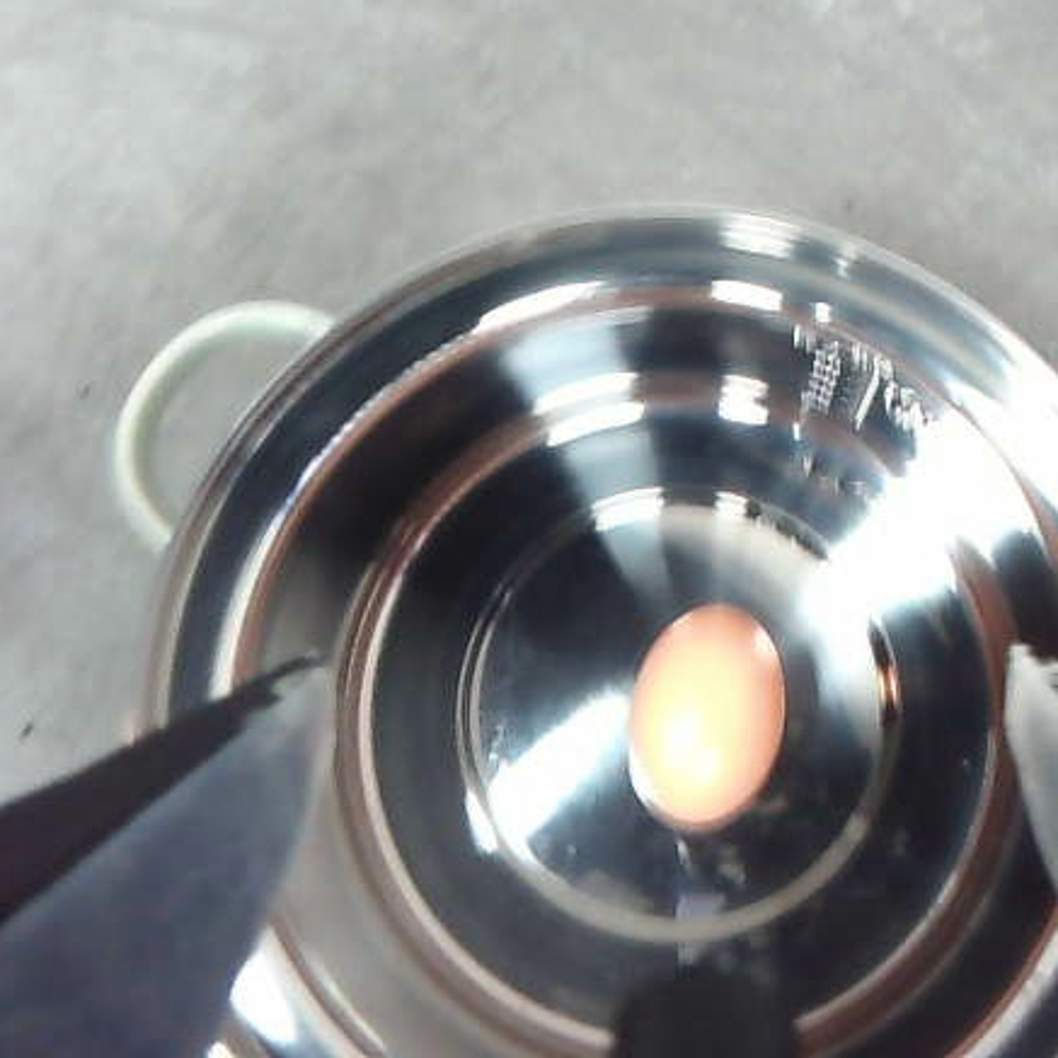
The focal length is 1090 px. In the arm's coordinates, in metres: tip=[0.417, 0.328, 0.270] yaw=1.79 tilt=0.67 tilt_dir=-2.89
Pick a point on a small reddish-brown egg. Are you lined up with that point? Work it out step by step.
Small reddish-brown egg: at (708, 715)
Spot straight below the gripper: (697, 757)
Offset right in the image ≈ 0.004 m
Offset up in the image ≈ 0.011 m
Image right, in the arm's axes = (cos(yaw), sin(yaw)) = (cos(1.79), sin(1.79)) = (-0.217, 0.976)
Image up, in the arm's axes = (-sin(yaw), cos(yaw)) = (-0.976, -0.217)
Move = offset right × image right + offset up × image up = 0.004 × (-0.217, 0.976) + 0.011 × (-0.976, -0.217) = (-0.012, 0.002) m
Target = tip + move = (0.417, 0.328) + (-0.012, 0.002) = (0.405, 0.330) m
Distance to move = √((-0.012)² + 0.002²) = 0.012 m
Lined up (within 0.02 m)? 0.012 < 0.02, so yes
